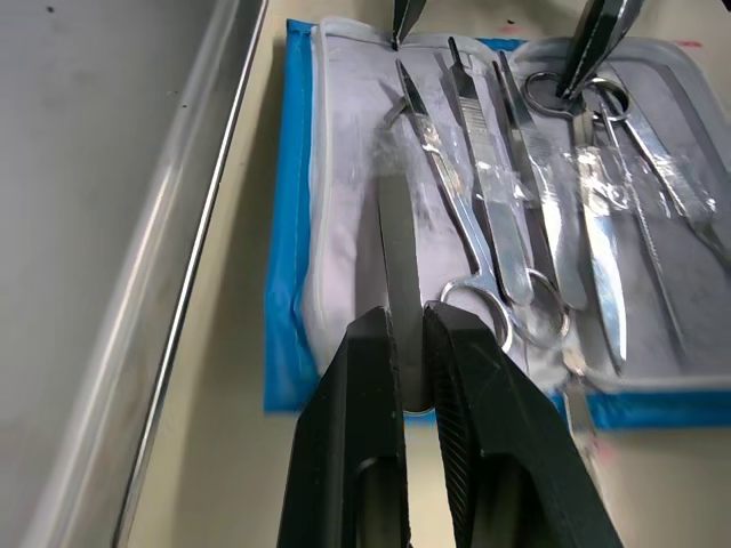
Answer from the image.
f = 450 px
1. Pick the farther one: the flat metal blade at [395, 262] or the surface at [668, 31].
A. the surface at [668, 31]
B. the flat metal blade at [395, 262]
A
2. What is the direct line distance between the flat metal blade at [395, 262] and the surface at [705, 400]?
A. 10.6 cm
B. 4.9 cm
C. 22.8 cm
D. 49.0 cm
A
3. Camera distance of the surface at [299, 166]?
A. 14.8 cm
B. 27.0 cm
A
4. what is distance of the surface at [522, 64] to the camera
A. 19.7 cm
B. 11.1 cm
A
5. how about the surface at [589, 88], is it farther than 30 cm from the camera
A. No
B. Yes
A
